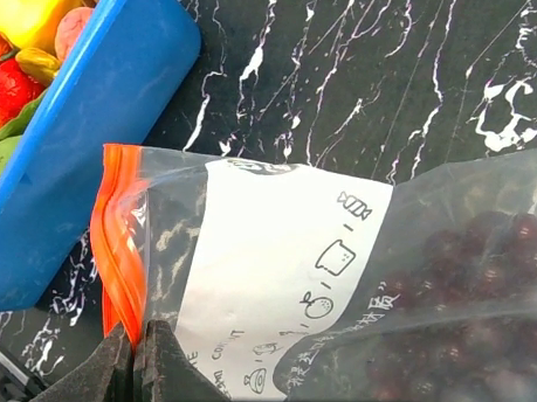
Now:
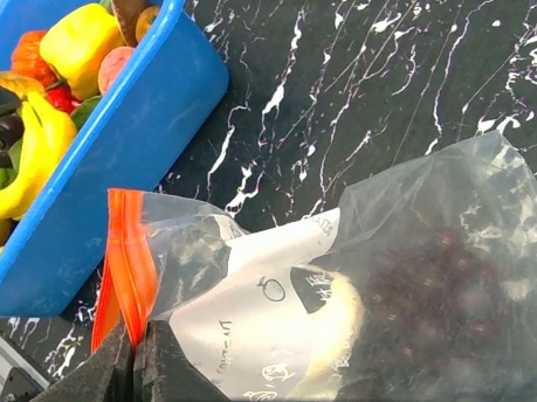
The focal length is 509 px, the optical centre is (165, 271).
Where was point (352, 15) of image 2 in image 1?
out of view
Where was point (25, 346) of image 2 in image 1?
[0, 339]
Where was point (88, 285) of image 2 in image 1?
[61, 274]
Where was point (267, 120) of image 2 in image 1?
[245, 88]
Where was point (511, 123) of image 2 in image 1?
[523, 88]
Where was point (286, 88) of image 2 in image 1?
[265, 50]
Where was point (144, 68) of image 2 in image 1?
[103, 36]
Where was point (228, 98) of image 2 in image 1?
[201, 63]
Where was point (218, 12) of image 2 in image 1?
out of view
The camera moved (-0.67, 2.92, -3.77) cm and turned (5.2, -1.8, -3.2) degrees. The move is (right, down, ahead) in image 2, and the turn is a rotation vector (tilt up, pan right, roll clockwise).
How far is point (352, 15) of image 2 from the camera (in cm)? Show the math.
Same point in image 1: out of view, so can't triangulate
Depth ~ 41.6 cm
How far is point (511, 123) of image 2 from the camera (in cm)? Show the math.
Same point in image 1: (523, 88)
Lens distortion: small
Without the rotation = (523, 88) rotated by (-5.2, 1.8, 3.2) degrees = (546, 155)
Parallax in x = 546 - 511 = 35 px
Pixels from centre = 546 - 165 = 381 px
Depth = (focal length * move right - pixels from centre * move ahead) / parallax = (509 * (-0.67) - 381 * (-3.77)) / 35 = (-341.03 - (-1436.37)) / 35 = 1095.34 / 35 = 31.3 cm
